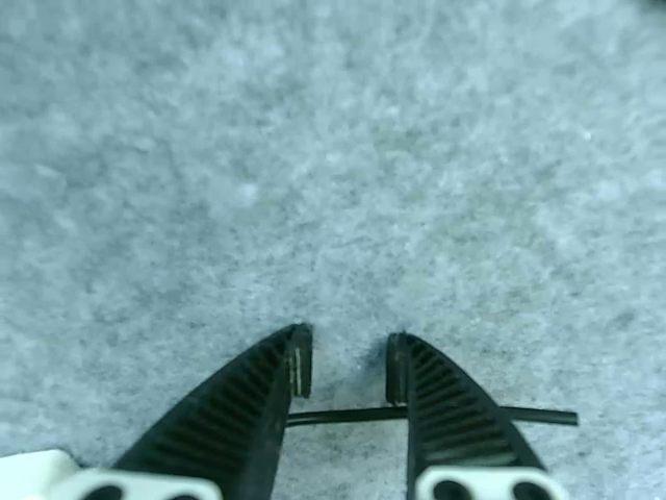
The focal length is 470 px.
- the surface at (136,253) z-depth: 4.0 in.
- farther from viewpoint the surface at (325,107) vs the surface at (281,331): The surface at (281,331).
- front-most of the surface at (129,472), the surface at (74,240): The surface at (129,472).
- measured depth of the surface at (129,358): 4.7 in.
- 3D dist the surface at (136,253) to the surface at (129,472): 1.8 in.
